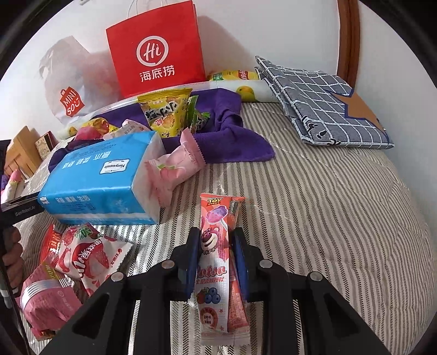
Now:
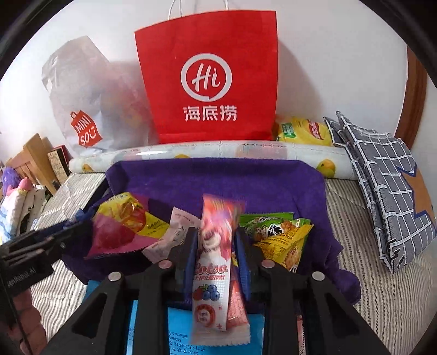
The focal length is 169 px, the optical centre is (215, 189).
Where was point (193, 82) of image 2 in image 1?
[144, 55]
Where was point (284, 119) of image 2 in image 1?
[217, 71]
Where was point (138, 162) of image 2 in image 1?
[109, 113]
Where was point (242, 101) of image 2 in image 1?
[177, 61]
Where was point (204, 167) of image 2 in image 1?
hidden
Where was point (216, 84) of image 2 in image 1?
[158, 53]
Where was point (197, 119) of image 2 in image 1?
[149, 79]
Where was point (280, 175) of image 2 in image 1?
[205, 100]
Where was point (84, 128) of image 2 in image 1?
[70, 101]
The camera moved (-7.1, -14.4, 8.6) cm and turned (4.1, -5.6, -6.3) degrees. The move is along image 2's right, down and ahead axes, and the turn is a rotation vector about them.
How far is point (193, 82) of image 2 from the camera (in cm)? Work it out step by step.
Match in image 1: (144, 55)
Lens distortion: too large to triangulate
Estimated depth ≈ 23.3 cm
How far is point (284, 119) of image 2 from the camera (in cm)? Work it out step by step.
Match in image 1: (217, 71)
Lens distortion: too large to triangulate
Estimated depth ≈ 32.0 cm
